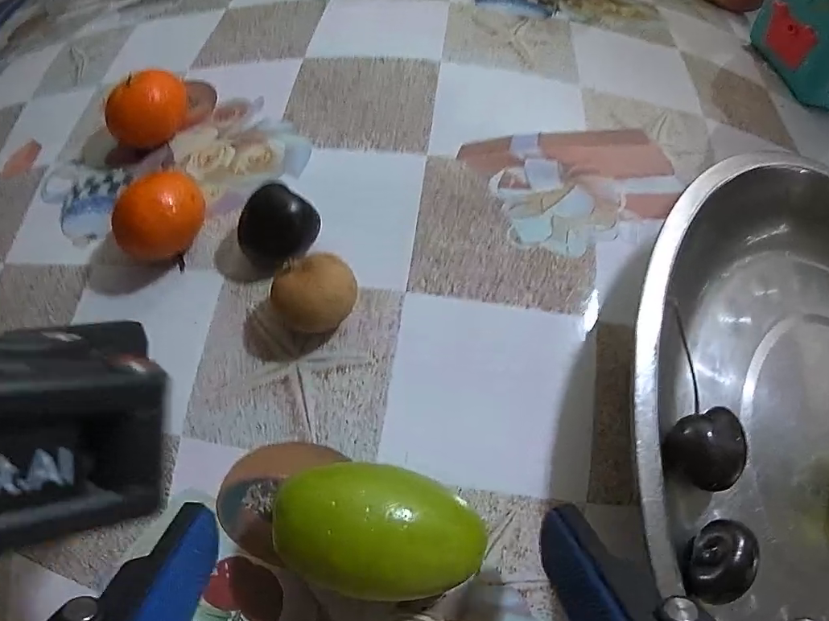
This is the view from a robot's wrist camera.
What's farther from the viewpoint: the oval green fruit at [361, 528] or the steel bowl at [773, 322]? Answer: the steel bowl
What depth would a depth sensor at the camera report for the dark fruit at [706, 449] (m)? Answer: 0.12 metres
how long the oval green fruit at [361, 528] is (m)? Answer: 0.05 metres
